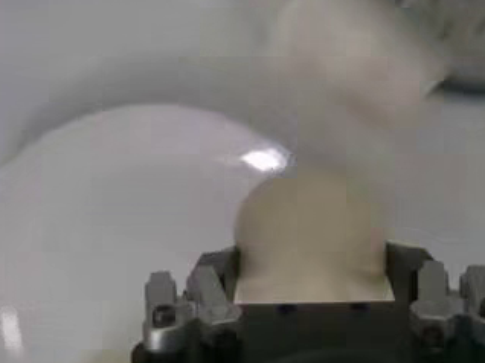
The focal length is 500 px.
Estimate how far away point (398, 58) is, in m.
0.240
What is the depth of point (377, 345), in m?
0.144
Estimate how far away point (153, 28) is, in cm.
40.4
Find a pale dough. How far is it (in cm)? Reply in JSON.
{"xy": [308, 223], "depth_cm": 22.6}
